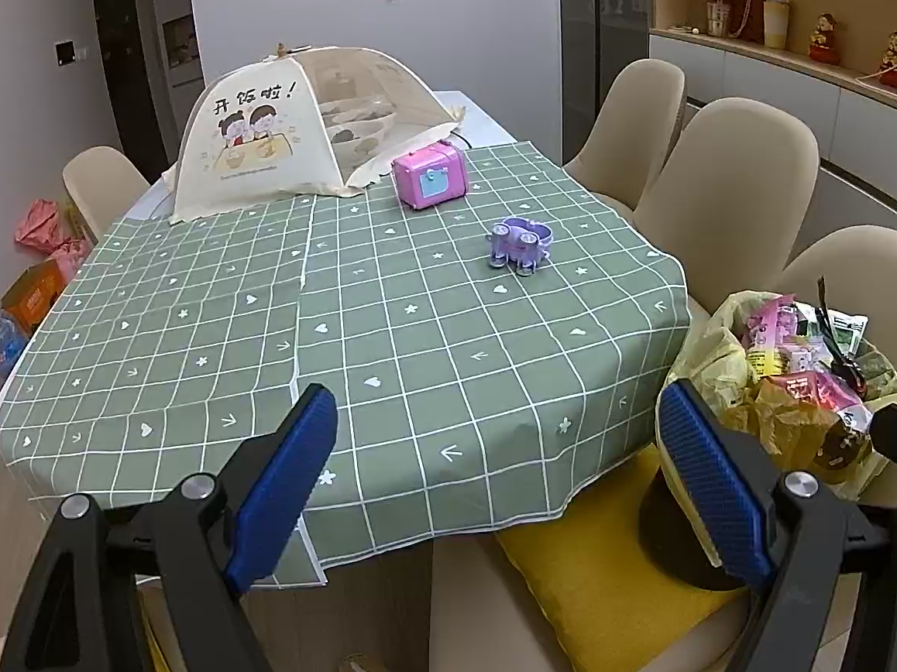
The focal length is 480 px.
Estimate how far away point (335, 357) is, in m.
0.437
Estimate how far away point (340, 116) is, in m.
1.028
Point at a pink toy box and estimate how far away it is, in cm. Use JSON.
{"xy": [429, 177], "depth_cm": 67.5}
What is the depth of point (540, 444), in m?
0.367
